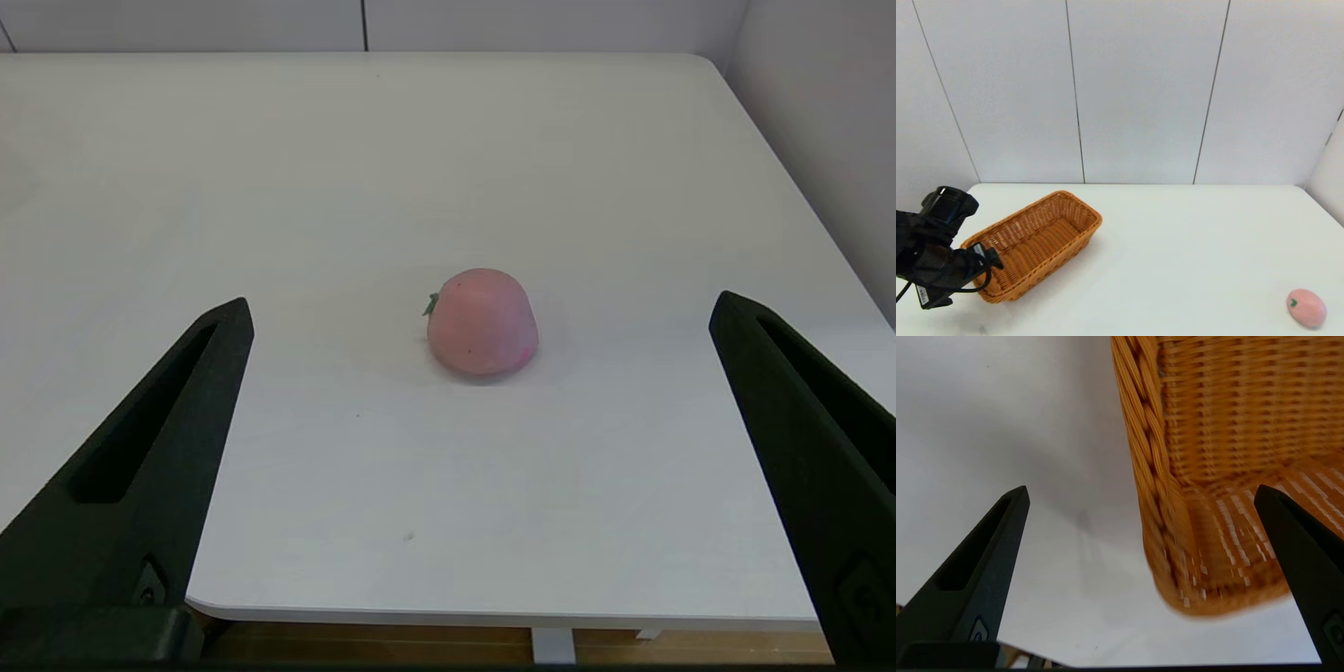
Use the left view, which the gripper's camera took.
Edge to edge, the peach near x=481, y=322 spans 6cm.
From the lens, the peach near x=481, y=322 is about 32cm away.
